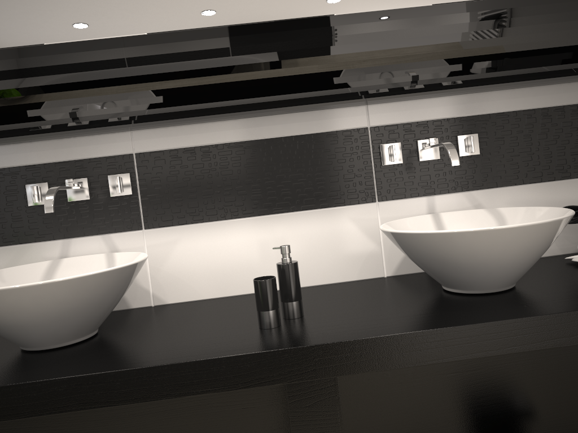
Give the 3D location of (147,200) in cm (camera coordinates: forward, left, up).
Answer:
(180, 51, 0)

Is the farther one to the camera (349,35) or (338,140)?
(338,140)

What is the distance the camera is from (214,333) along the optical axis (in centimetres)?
137

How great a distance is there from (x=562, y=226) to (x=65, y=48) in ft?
5.00

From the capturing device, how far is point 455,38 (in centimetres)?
160

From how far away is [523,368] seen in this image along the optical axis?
5.56ft

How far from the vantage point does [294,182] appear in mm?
1827

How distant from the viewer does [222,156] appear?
5.95ft

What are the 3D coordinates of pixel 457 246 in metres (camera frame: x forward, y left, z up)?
(1.33, -0.45, -0.12)

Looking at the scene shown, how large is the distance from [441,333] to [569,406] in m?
0.88

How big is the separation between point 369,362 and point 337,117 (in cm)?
94

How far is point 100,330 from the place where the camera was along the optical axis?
5.10 feet

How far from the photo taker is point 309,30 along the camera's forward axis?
156cm

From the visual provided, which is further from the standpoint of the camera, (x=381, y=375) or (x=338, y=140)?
(x=338, y=140)

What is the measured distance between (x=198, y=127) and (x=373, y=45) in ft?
2.20

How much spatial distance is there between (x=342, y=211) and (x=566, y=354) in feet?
2.96

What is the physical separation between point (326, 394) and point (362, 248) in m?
0.74

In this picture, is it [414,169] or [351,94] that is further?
[414,169]

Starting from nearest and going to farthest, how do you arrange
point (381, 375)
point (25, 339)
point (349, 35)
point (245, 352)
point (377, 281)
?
point (245, 352) < point (25, 339) < point (349, 35) < point (381, 375) < point (377, 281)

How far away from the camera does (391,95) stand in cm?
173

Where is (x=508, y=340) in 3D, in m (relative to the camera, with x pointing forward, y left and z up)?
(1.20, -0.53, -0.34)

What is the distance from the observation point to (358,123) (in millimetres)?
1832

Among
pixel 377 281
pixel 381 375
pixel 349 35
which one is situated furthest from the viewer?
pixel 377 281
